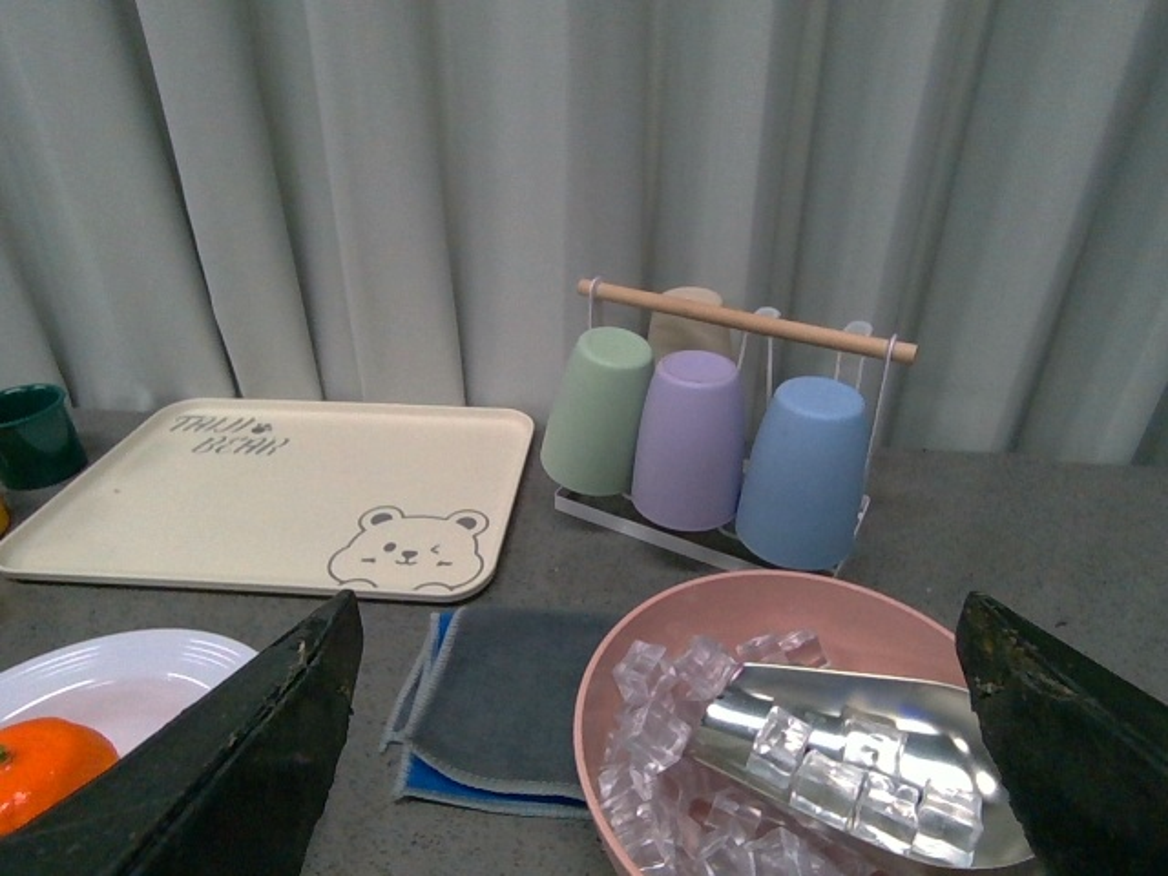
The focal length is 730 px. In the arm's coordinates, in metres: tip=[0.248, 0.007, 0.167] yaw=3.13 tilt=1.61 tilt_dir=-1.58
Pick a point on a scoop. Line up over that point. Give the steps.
Scoop: pixel (938, 725)
Spot straight below the gripper: below the picture
Offset right in the picture ≈ 0.135 m
Offset up in the picture ≈ 0.137 m
Picture right, in the arm's axes = (cos(yaw), sin(yaw)) = (cos(3.13), sin(3.13)) = (-1.000, 0.012)
Picture up, in the arm's axes = (-sin(yaw), cos(yaw)) = (-0.012, -1.000)
Move = offset right × picture right + offset up × picture up = 0.135 × (-1.000, 0.012) + 0.137 × (-0.012, -1.000) = (-0.137, -0.135) m
Goal = tip + move = (0.248, 0.007) + (-0.137, -0.135) = (0.111, -0.128) m
Length of the move = √((-0.137)² + (-0.135)²) = 0.192 m
Lined up before moving (within 0.02 m)? 0.192 ≥ 0.02, so no
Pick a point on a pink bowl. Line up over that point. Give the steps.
Pink bowl: pixel (869, 634)
Spot straight below the gripper: below the picture
Offset right in the picture ≈ 0.135 m
Offset up in the picture ≈ 0.212 m
Picture right, in the arm's axes = (cos(yaw), sin(yaw)) = (cos(3.13), sin(3.13)) = (-1.000, 0.012)
Picture up, in the arm's axes = (-sin(yaw), cos(yaw)) = (-0.012, -1.000)
Move = offset right × picture right + offset up × picture up = 0.135 × (-1.000, 0.012) + 0.212 × (-0.012, -1.000) = (-0.138, -0.210) m
Goal = tip + move = (0.248, 0.007) + (-0.138, -0.210) = (0.110, -0.203) m
Length of the move = √((-0.138)² + (-0.210)²) = 0.251 m
Lined up before moving (within 0.02 m)? 0.251 ≥ 0.02, so no
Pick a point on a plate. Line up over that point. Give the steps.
Plate: pixel (123, 683)
Spot straight below the gripper: below the picture
Offset right in the picture ≈ -0.286 m
Offset up in the picture ≈ 0.228 m
Picture right, in the arm's axes = (cos(yaw), sin(yaw)) = (cos(3.13), sin(3.13)) = (-1.000, 0.012)
Picture up, in the arm's axes = (-sin(yaw), cos(yaw)) = (-0.012, -1.000)
Move = offset right × picture right + offset up × picture up = -0.286 × (-1.000, 0.012) + 0.228 × (-0.012, -1.000) = (0.283, -0.231) m
Goal = tip + move = (0.248, 0.007) + (0.283, -0.231) = (0.531, -0.224) m
Length of the move = √(0.283² + (-0.231)²) = 0.365 m
Lined up before moving (within 0.02 m)? 0.365 ≥ 0.02, so no
